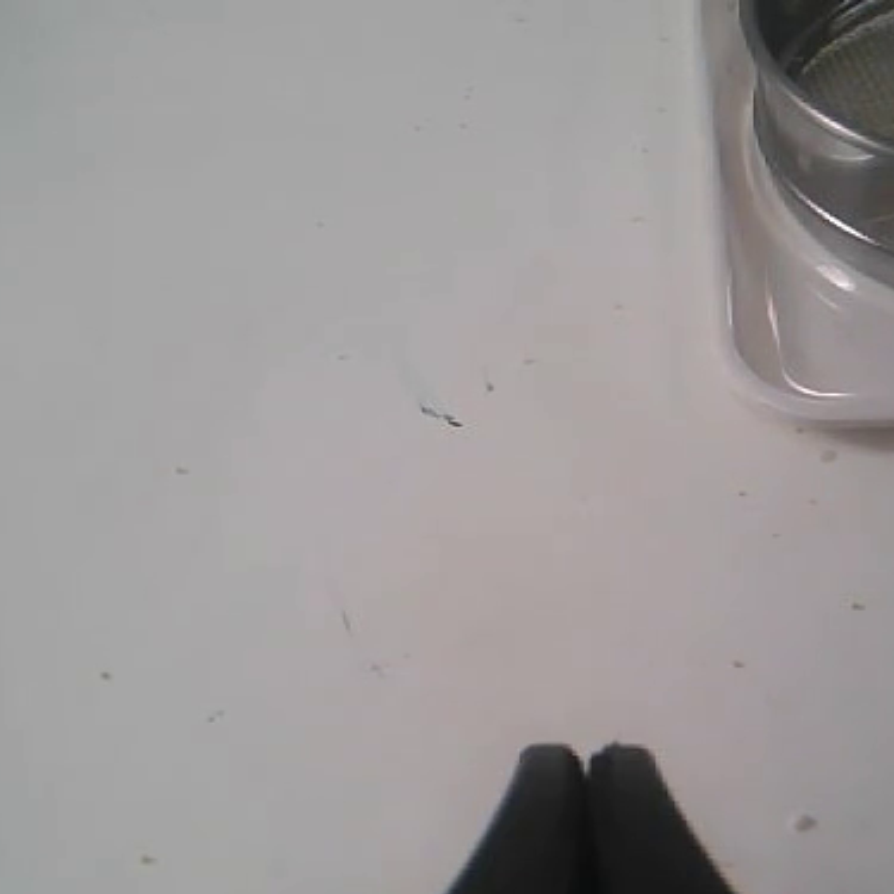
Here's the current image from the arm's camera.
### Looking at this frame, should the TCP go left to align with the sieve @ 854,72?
no

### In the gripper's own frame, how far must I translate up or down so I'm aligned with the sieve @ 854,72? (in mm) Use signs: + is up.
+73

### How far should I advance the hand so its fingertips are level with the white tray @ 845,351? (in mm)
216

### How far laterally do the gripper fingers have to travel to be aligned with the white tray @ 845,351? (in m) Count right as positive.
+0.074

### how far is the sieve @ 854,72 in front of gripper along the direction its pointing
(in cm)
34.2

